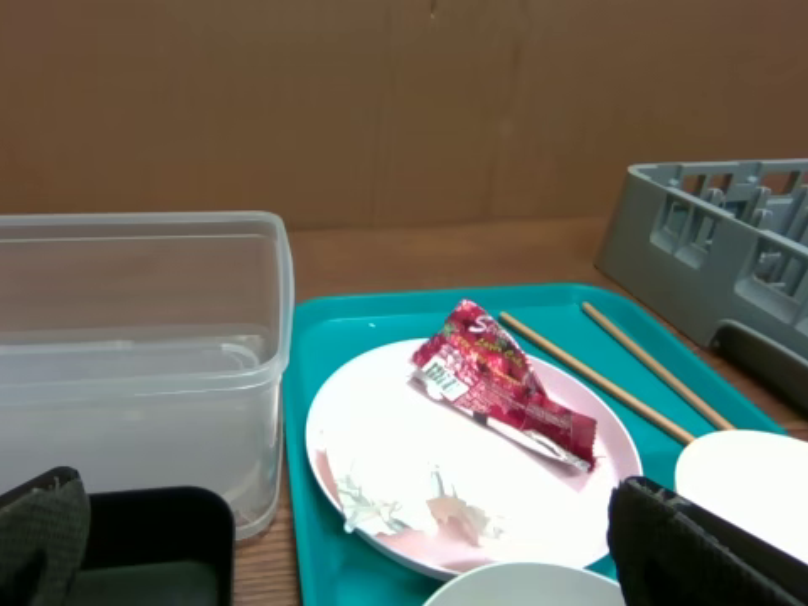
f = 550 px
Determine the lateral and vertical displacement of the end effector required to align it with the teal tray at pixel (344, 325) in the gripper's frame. 0.6 centimeters left, 13.8 centimeters down
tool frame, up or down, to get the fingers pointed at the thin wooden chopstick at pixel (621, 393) down
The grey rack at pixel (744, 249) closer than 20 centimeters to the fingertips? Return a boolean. false
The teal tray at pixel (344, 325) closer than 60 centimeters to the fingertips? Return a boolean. true
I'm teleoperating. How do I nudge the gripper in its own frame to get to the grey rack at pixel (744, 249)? 29.3 centimeters right, 6.9 centimeters down, 31.1 centimeters forward
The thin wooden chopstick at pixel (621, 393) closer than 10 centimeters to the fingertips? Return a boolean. false
